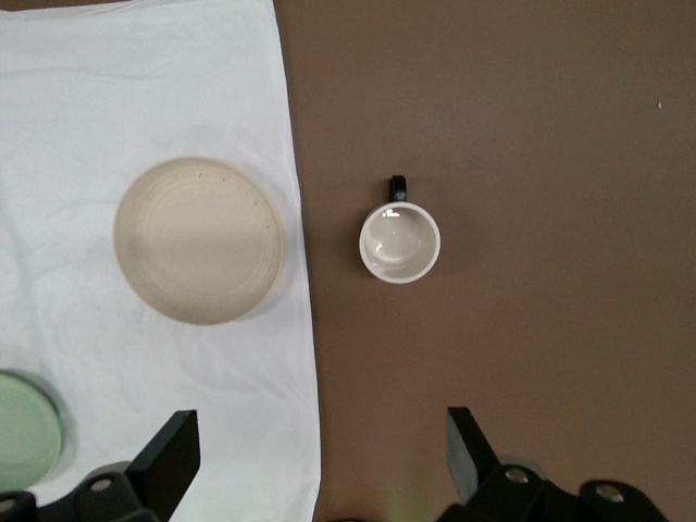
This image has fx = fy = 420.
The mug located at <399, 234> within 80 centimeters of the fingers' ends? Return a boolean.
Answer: True
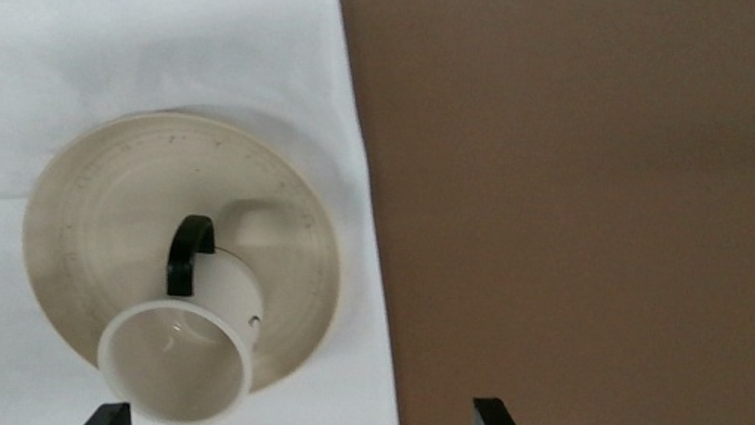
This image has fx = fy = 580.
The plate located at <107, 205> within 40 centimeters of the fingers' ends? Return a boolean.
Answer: True
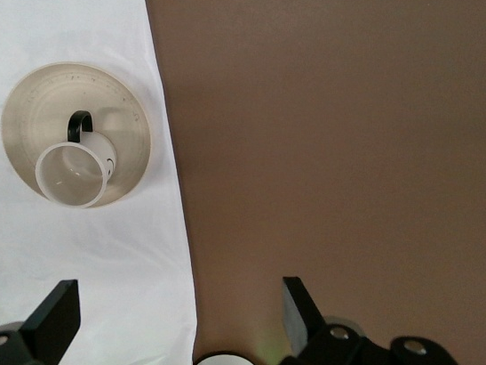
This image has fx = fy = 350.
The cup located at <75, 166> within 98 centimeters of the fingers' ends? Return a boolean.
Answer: True
